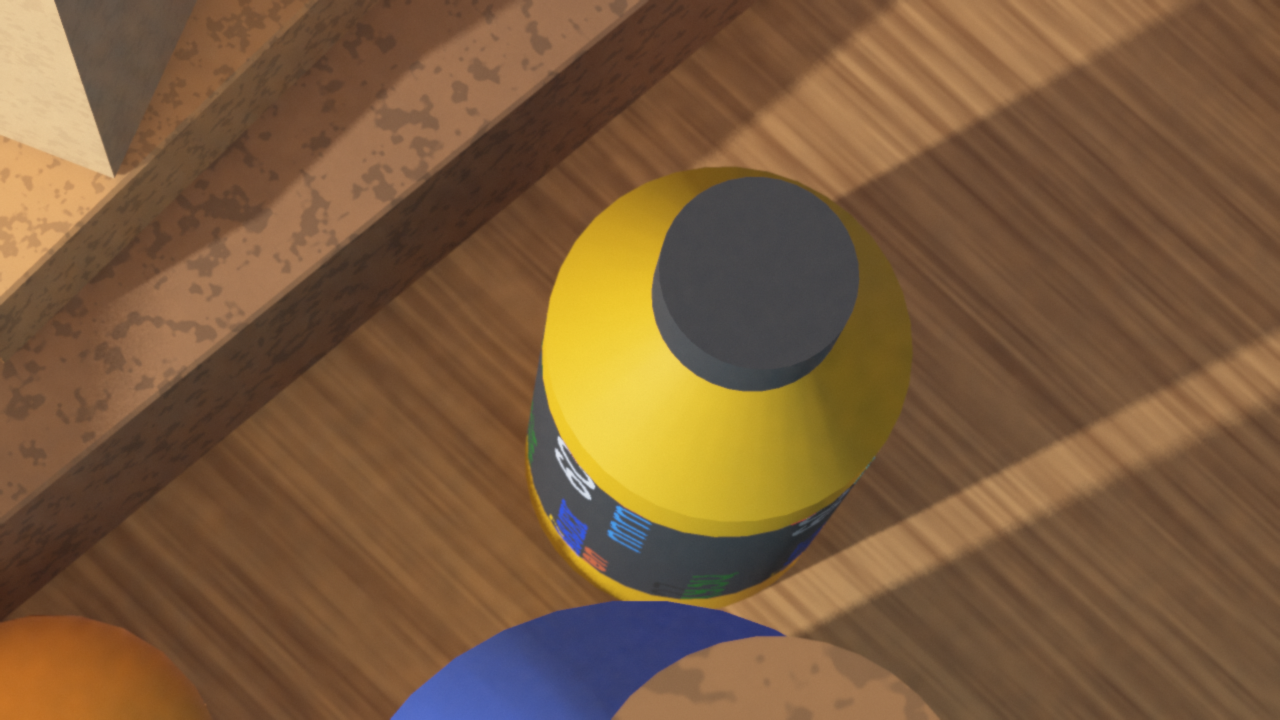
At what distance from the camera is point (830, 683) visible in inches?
7.49

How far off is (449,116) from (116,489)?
91 millimetres

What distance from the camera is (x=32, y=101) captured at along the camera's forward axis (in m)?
0.40

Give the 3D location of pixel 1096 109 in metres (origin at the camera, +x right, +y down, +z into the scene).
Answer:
(0.093, -0.051, 0.531)

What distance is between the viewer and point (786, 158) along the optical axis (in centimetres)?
52.2

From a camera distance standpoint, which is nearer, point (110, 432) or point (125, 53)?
point (125, 53)

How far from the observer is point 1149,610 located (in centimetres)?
50.4

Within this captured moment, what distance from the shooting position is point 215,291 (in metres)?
0.45

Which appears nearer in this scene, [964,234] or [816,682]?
[816,682]

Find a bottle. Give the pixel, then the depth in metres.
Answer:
(711, 384), 0.396 metres

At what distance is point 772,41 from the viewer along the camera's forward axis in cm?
52.9

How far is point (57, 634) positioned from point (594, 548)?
0.313 feet

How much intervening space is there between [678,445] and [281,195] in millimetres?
93

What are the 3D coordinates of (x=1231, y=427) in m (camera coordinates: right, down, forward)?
(0.117, 0.013, 0.515)

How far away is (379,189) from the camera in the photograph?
454 millimetres

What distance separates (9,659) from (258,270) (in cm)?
7.8

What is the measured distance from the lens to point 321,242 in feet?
1.48

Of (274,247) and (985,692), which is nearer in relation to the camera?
(274,247)
